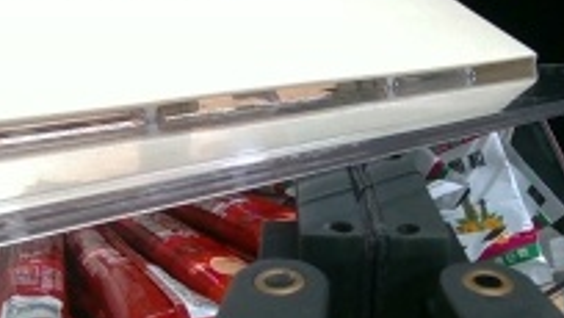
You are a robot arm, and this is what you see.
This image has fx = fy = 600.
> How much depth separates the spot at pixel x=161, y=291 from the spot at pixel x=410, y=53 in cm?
Around 10.0 centimetres
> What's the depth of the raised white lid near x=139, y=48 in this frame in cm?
Around 17.7 centimetres
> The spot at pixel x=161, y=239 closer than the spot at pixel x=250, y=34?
Yes
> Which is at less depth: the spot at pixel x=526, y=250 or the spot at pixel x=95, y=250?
The spot at pixel x=95, y=250
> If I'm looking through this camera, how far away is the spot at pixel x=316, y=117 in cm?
Around 17.4 centimetres
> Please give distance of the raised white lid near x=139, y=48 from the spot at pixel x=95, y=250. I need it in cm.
Around 5.9 centimetres
